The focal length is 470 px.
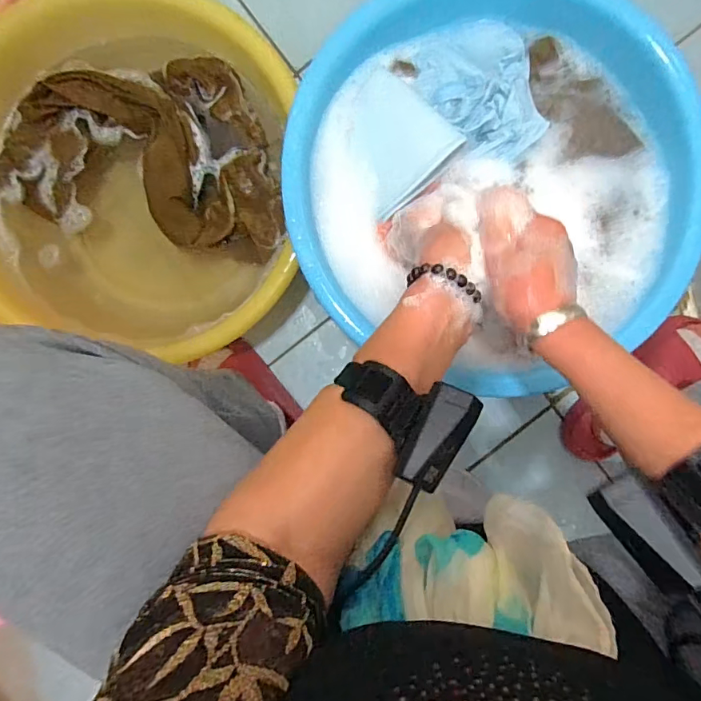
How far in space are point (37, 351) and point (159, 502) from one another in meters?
0.103

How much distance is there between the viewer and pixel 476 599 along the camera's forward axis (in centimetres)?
24.2

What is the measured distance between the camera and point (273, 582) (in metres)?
0.245

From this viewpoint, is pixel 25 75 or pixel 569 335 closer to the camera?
pixel 569 335

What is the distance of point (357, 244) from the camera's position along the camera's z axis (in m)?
0.523

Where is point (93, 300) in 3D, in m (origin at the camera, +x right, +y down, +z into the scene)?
(-0.332, -0.065, 0.641)

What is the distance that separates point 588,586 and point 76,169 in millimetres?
686

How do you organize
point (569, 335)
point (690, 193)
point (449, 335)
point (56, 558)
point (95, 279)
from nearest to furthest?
1. point (56, 558)
2. point (569, 335)
3. point (449, 335)
4. point (690, 193)
5. point (95, 279)

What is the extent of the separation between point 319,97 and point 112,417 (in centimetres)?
40.1

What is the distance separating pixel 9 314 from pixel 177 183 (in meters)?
0.244

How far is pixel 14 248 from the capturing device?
1.985 feet

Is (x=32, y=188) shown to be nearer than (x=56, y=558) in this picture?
No

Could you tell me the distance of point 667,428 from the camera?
278 millimetres

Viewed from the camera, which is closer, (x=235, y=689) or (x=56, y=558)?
(x=235, y=689)

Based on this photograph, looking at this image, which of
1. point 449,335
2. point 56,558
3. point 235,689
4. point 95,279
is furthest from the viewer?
point 95,279

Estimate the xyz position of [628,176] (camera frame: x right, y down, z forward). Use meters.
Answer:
(0.314, -0.196, 0.508)

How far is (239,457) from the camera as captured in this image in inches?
12.73

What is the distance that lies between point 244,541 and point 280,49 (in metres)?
0.680

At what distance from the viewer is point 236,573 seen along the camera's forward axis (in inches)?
9.68

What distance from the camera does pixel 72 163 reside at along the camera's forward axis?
0.606m

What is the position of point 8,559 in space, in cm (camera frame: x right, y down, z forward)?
(-16.1, 9.9, 23.8)

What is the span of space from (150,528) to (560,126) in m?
0.549

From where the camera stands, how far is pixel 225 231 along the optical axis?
1.926 ft
